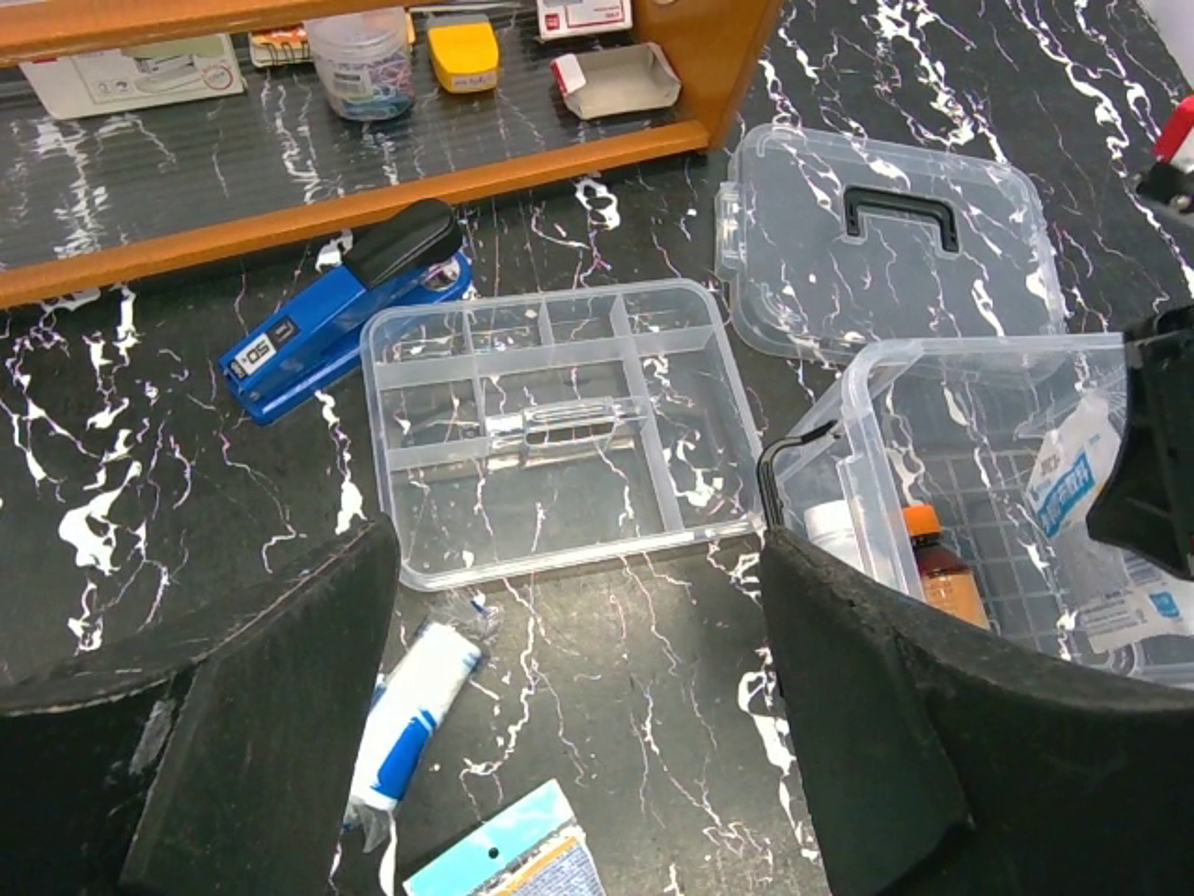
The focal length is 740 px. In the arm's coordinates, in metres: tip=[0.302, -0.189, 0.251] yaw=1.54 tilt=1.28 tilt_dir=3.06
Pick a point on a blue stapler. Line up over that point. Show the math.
Blue stapler: at (407, 262)
Where the gripper would land: (504, 673)
Gap right in the picture ~ -0.064 m
Gap up in the picture ~ 0.199 m
Picture right, in the arm's axes = (cos(yaw), sin(yaw)) = (cos(1.54), sin(1.54)) = (0.031, 1.000)
Picture up, in the arm's axes = (-sin(yaw), cos(yaw)) = (-1.000, 0.031)
Move = gap right * picture right + gap up * picture up = -0.064 * (0.031, 1.000) + 0.199 * (-1.000, 0.031) = (-0.201, -0.058) m
Target = tip + move = (0.302, -0.189) + (-0.201, -0.058) = (0.101, -0.247) m
Length of the move = sqrt((-0.201)**2 + (-0.058)**2) = 0.209 m
Lined up to begin with (within 0.02 m)? 0.209 >= 0.02, so no
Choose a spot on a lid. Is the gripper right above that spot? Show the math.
Lid: at (855, 241)
Where the gripper would land: (504, 673)
Gap right in the picture ~ 0.211 m
Gap up in the picture ~ 0.273 m
Picture right, in the arm's axes = (cos(yaw), sin(yaw)) = (cos(1.54), sin(1.54)) = (0.031, 1.000)
Picture up, in the arm's axes = (-sin(yaw), cos(yaw)) = (-1.000, 0.031)
Move = gap right * picture right + gap up * picture up = 0.211 * (0.031, 1.000) + 0.273 * (-1.000, 0.031) = (-0.266, 0.219) m
Target = tip + move = (0.302, -0.189) + (-0.266, 0.219) = (0.036, 0.030) m
Length of the move = sqrt((-0.266)**2 + 0.219**2) = 0.345 m
Lined up (within 0.02 m)? 0.345 >= 0.02, so no
